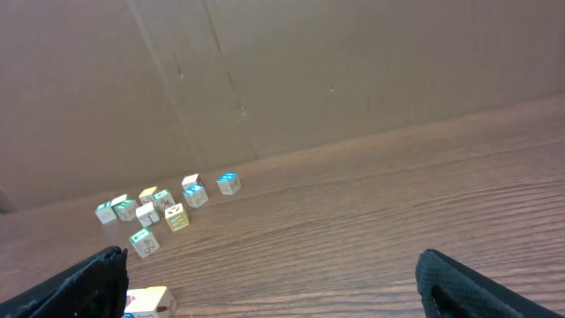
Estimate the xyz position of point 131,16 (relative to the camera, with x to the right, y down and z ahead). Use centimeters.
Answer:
(-29.1, -27.7, 55.6)

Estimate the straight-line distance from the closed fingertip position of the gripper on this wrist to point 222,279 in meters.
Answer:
0.29

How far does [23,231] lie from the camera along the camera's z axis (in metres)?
0.66

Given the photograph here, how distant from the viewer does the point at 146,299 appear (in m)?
0.32

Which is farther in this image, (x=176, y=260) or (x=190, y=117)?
(x=190, y=117)

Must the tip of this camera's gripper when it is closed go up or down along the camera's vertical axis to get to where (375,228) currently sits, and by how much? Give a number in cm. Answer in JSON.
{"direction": "down", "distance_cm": 5.4}

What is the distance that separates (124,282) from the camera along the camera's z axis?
0.289 ft

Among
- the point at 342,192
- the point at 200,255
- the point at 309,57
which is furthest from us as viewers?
the point at 309,57

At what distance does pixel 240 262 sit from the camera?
1.220 feet

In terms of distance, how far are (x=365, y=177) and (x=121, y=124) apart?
0.56 meters

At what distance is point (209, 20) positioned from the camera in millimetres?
542

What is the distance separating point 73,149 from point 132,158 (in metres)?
0.16

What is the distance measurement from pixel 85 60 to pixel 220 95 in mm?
302

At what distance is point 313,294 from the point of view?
0.978 ft

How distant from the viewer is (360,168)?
19.57 inches

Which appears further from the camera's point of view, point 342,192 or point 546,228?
point 342,192

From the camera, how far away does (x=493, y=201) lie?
34.3 centimetres

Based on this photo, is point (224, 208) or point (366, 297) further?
point (224, 208)

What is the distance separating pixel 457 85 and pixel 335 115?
23.8cm

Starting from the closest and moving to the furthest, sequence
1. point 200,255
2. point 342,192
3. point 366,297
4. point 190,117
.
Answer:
point 366,297 → point 200,255 → point 342,192 → point 190,117

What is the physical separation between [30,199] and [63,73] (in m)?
0.43

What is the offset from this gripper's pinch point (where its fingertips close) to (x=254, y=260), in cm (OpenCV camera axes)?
(-3.2, 9.7, 27.3)

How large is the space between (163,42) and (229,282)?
1.555 feet

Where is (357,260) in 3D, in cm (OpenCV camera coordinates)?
(8.8, 11.5, 32.2)

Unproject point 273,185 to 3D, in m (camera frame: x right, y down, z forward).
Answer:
(-0.012, 0.052, 0.528)

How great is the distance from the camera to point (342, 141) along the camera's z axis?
0.61 metres

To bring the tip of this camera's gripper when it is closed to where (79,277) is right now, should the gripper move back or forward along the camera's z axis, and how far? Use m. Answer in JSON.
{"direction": "back", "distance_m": 0.025}
